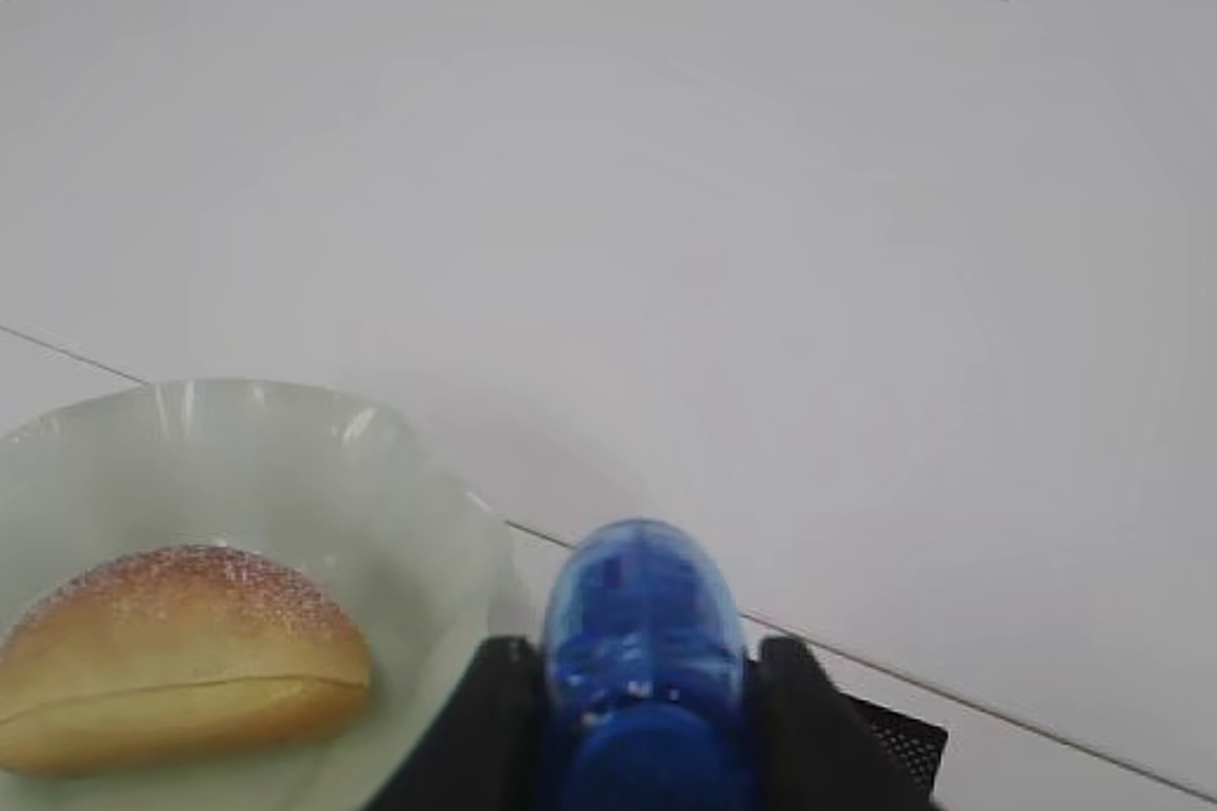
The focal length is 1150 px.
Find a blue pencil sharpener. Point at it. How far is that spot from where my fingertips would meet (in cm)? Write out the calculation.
Where the fingertips would meet: pixel (635, 673), depth ≈ 12.1 cm
Blue pencil sharpener: pixel (645, 734), depth ≈ 9.4 cm
Ahead = object depth - fingertip depth = 9.4 - 12.1 = -2.7 cm
Right of the fingertips ≈ 0.1 cm
Down from the fingertips ≈ -0.1 cm
Total distance = sqrt(ahead^2 + right^2 + down^2) = sqrt((-2.7)^2 + 0.1^2 + (-0.1)^2) = 2.7 cm
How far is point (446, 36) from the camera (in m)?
0.672
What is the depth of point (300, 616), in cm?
34.8
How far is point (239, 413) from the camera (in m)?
0.412
